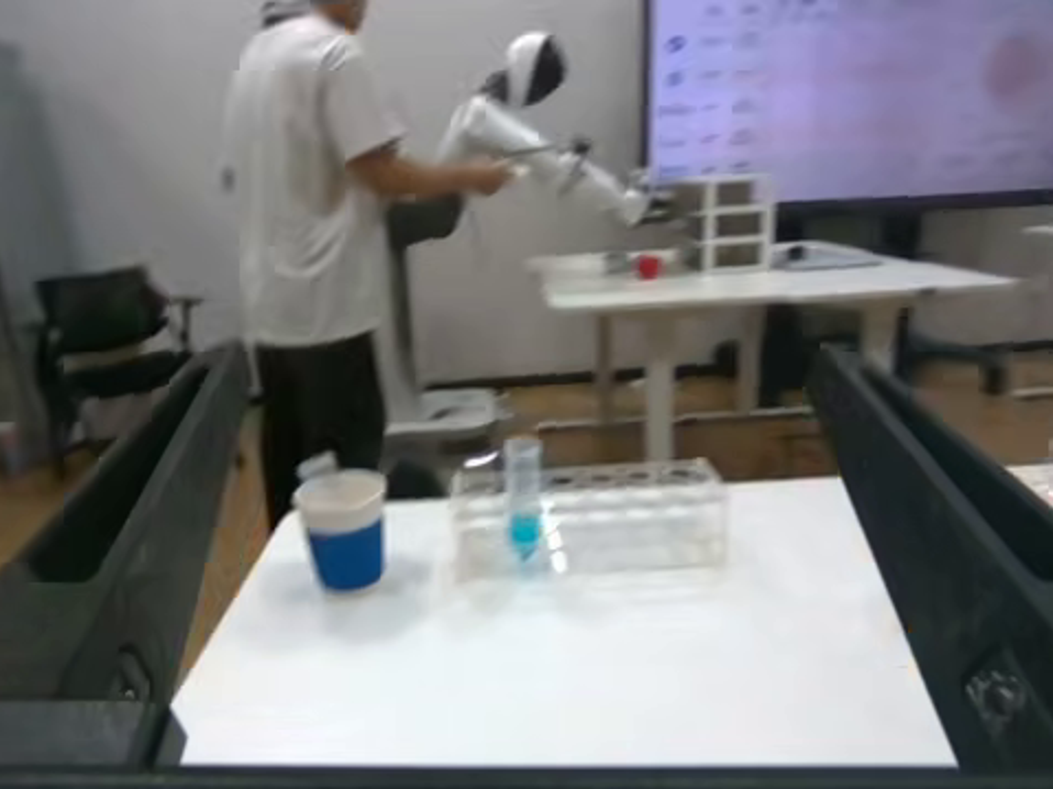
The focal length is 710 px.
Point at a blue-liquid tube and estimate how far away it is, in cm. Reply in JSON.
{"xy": [522, 449], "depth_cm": 59.9}
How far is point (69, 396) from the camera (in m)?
2.503
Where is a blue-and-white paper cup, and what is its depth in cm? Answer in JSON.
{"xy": [337, 497], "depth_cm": 62.2}
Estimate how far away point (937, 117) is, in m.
3.017
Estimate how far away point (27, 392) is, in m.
2.944
